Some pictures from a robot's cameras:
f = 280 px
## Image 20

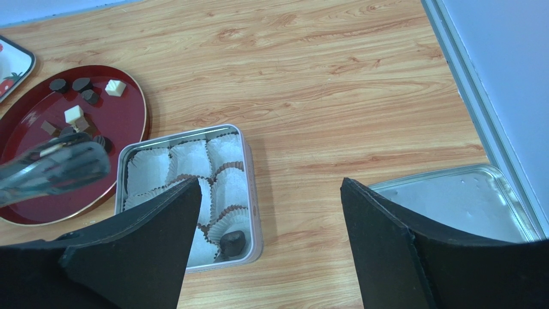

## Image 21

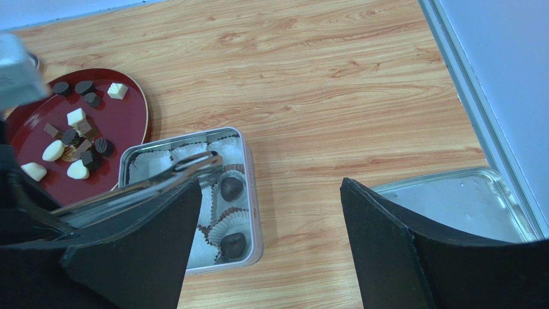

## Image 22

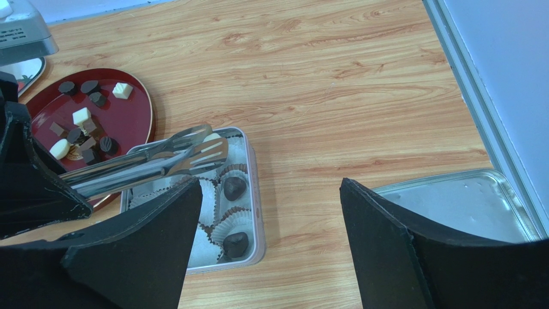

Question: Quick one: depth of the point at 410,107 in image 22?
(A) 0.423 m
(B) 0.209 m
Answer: (A) 0.423 m

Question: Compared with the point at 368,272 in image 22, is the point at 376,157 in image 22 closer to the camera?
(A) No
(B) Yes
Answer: (A) No

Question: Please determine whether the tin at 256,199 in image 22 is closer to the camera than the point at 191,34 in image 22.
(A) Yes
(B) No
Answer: (A) Yes

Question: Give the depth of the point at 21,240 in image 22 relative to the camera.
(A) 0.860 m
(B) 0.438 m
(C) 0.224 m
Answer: (B) 0.438 m

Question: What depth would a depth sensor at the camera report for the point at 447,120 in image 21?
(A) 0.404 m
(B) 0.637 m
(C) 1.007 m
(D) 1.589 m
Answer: (A) 0.404 m

